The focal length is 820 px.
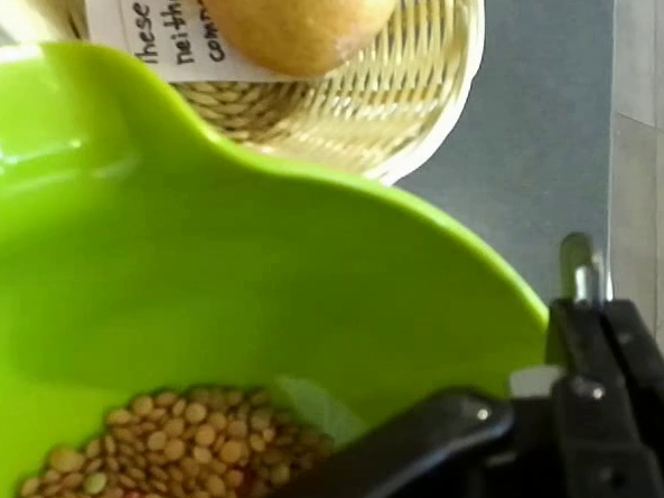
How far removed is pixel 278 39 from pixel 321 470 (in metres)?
0.162

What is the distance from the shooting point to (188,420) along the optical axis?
0.229m

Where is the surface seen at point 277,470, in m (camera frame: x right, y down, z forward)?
(-0.015, 0.061, 0.229)

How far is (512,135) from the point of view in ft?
1.028

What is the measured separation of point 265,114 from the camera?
10.79 inches

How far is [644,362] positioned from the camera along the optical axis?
0.133 metres

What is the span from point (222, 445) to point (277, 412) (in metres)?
0.017

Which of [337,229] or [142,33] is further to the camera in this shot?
[142,33]

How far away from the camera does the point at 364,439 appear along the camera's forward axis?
11.3 cm

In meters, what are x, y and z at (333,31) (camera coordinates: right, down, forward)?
(0.001, -0.062, 0.238)

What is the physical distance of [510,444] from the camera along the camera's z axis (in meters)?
0.117

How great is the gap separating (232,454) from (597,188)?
0.587ft

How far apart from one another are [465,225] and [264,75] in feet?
0.282

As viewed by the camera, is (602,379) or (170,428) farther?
(170,428)

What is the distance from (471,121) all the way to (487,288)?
138 millimetres

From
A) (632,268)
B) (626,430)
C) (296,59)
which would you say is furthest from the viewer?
(632,268)

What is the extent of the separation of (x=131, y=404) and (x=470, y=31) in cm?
14.9

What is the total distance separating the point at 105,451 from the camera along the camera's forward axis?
8.86 inches

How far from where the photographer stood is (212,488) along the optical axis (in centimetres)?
22.6

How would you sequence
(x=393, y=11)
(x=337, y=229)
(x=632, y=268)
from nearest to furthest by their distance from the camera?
(x=337, y=229) < (x=393, y=11) < (x=632, y=268)

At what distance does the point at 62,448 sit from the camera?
219 mm

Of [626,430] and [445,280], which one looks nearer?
[626,430]

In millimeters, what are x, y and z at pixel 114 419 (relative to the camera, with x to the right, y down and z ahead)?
(-56, 45, 225)
